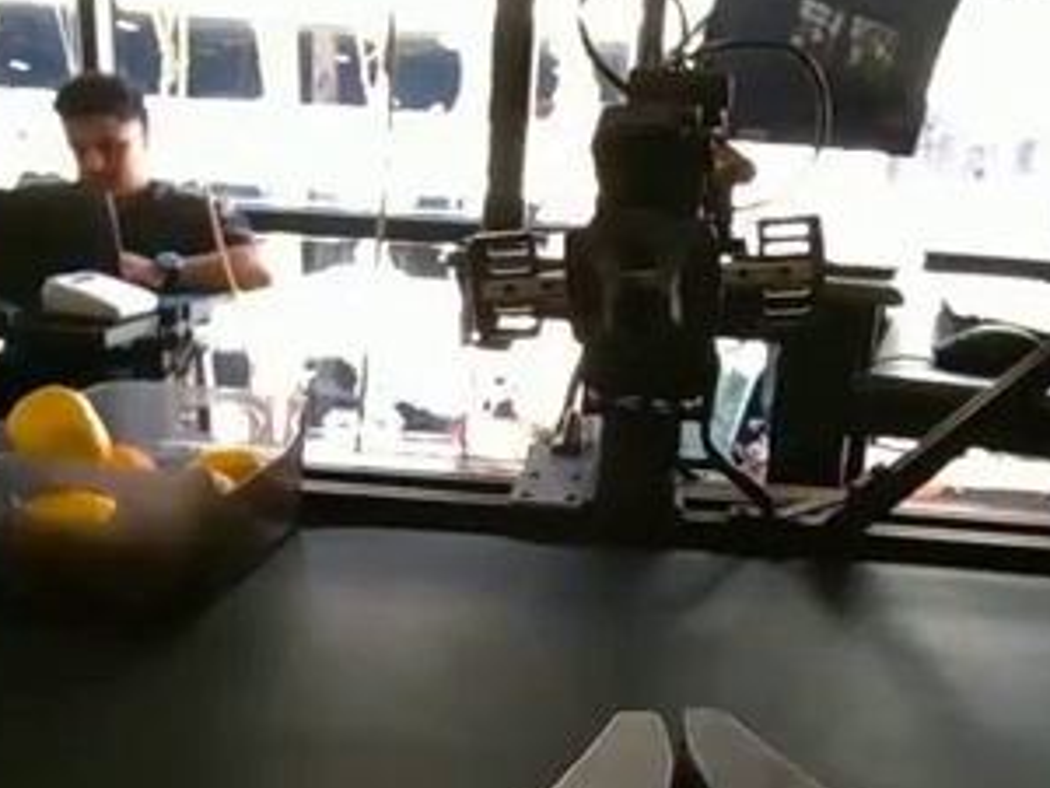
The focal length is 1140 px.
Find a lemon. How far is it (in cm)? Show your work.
Pixel: (54, 425)
Opposite edges: (8, 423), (103, 423)
Span in pixels = 103 − 8 = 95 px
Actual span ≈ 5.1 cm
Depth = focal length × actual span / span in pixels = 1140 × 5.1 / 95 = 61.2 cm
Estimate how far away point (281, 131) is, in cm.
277.9
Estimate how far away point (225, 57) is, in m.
2.73
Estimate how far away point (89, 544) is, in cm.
57.8
